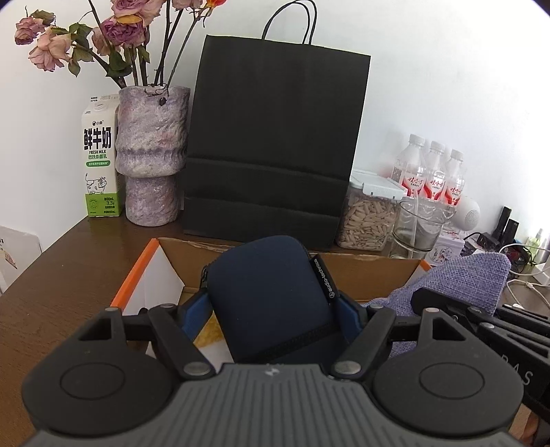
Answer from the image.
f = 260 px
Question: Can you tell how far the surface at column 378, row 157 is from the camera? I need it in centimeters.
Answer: 48.1 cm.

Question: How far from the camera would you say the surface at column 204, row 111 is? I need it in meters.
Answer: 0.343 m.

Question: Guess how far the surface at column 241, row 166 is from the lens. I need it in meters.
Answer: 0.379 m.

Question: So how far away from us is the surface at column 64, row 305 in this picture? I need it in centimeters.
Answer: 22.1 cm.

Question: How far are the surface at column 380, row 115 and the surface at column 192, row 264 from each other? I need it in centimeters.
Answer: 43.7 cm.

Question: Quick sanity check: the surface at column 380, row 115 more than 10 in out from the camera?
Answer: Yep.

